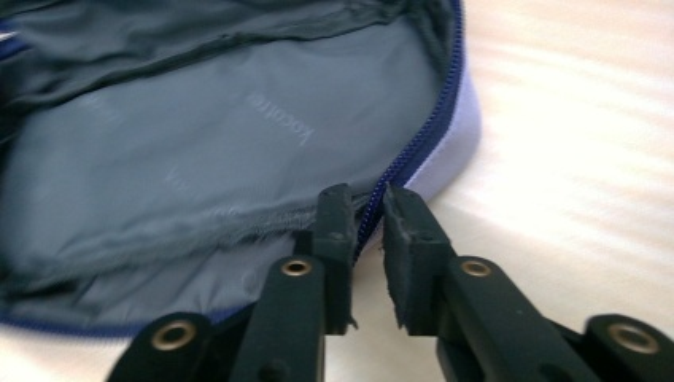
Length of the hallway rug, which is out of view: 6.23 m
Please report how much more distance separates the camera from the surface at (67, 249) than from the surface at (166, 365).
About 10.1cm
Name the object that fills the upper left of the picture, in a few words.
an open zippered pouch
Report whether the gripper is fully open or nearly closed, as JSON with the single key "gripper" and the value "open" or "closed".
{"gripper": "closed"}
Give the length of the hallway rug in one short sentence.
The hallway rug is 6.23 m long.
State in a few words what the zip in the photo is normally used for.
fastening things closed
